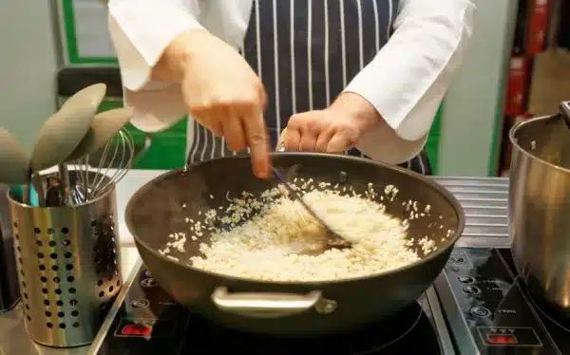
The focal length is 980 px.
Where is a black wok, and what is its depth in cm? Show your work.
Pixel: (289, 295)
Edge pixels: (135, 241), (448, 252)
Size in pixels = √((448 − 135)² + (252 − 241)²) = 313 px
True size ≈ 33.8 cm
Distance = focal length × true size / size in pixels = 980 × 33.8 / 313 = 105.8 cm
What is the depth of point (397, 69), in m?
1.496
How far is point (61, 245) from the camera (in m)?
1.097
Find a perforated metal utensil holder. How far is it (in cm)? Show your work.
Pixel: (66, 268)
Edge pixels: (64, 345), (67, 207)
Size in pixels = √((67 − 64)² + (345 − 207)²) = 138 px
True size ≈ 15.8 cm
Distance = focal length × true size / size in pixels = 980 × 15.8 / 138 = 112.2 cm
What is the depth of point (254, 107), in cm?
123.2
